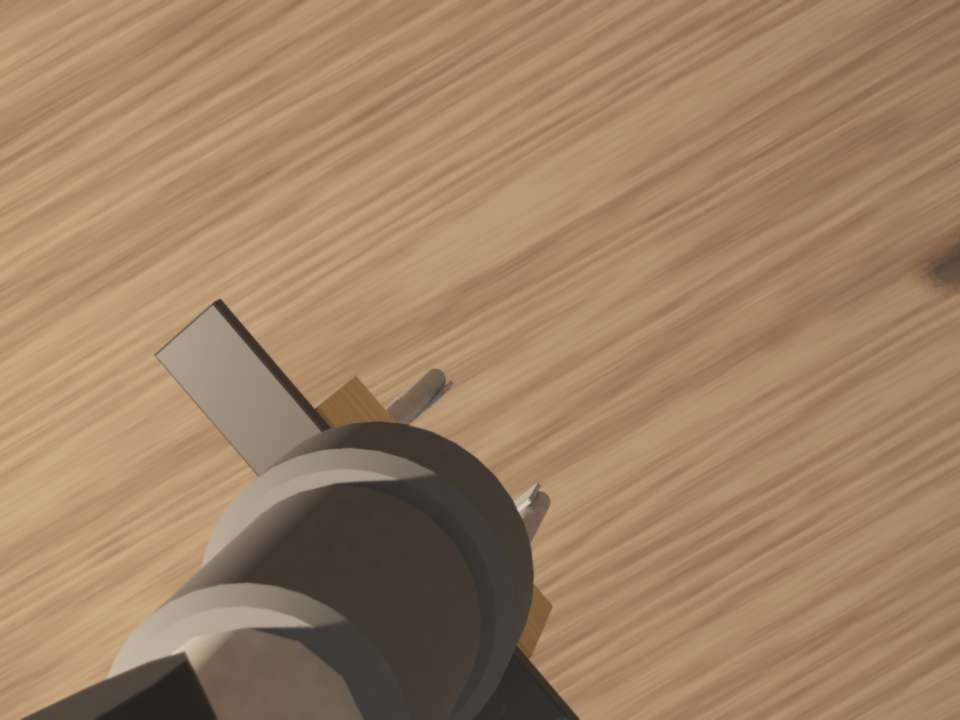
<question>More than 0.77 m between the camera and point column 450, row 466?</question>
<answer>no</answer>
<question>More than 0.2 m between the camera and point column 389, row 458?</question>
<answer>yes</answer>
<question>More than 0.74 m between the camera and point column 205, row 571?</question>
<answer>no</answer>
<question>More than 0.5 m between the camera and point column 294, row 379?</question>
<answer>yes</answer>
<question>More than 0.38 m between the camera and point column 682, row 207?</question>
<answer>yes</answer>
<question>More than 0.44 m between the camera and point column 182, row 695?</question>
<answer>no</answer>
